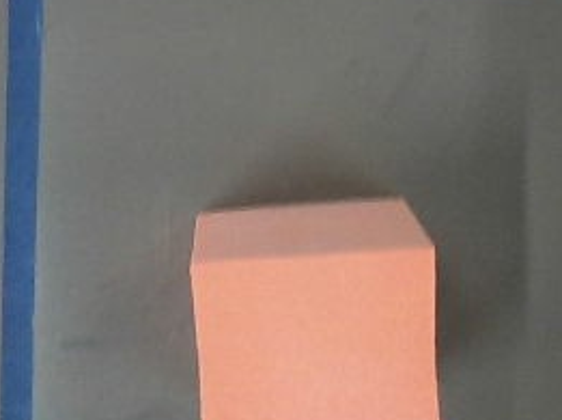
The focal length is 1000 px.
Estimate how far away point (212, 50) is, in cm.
28.9
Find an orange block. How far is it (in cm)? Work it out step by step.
Position in the image: (313, 294)
Endpoints: (198, 352), (434, 339)
Size in the image = √((434 - 198)² + (352 - 339)²) = 236 px
Physical size ≈ 5.7 cm
Depth = focal length × physical size / size in the image = 1000 × 5.7 / 236 = 24.2 cm
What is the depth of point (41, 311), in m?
0.300
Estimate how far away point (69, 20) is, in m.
0.287
